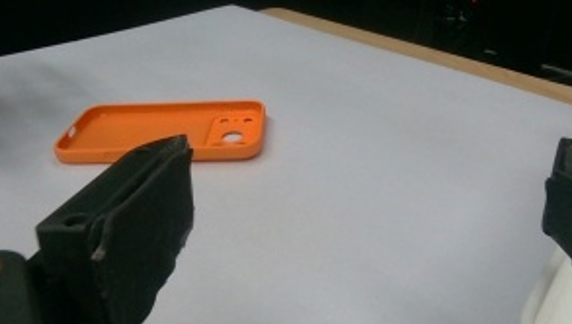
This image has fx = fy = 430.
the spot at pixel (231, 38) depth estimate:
55.2 cm
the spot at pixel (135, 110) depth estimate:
37.9 cm
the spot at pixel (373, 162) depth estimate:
31.4 cm
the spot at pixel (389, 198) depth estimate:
28.1 cm
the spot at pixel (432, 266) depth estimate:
23.1 cm
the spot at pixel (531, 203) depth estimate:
26.8 cm
